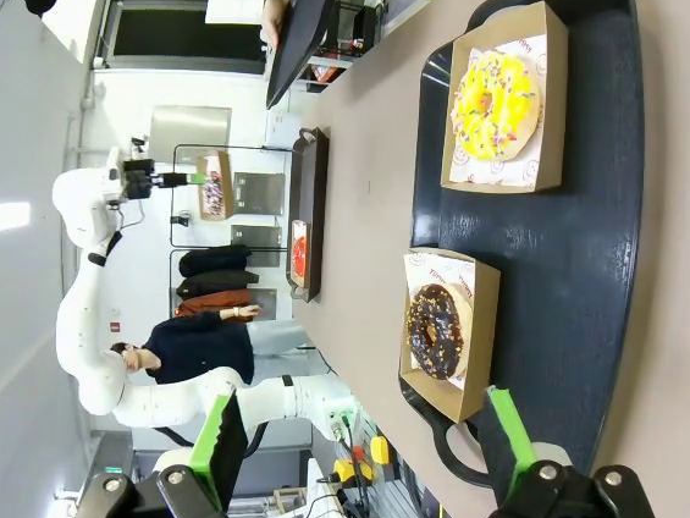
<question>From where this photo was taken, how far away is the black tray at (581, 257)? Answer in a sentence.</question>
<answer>The z-distance from the camera to the black tray at (581, 257) is 10.9 inches.</answer>
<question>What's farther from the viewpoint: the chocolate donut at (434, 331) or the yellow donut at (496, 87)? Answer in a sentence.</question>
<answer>As for the chocolate donut at (434, 331) and the yellow donut at (496, 87), the farther away is the chocolate donut.</answer>
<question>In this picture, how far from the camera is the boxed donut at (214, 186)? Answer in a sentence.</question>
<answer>Along the camera's viewing axis, the boxed donut at (214, 186) is 35.2 inches out.</answer>
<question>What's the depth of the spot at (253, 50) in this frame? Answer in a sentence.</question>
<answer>The spot at (253, 50) lies at roughly 170.3 inches from the camera.</answer>
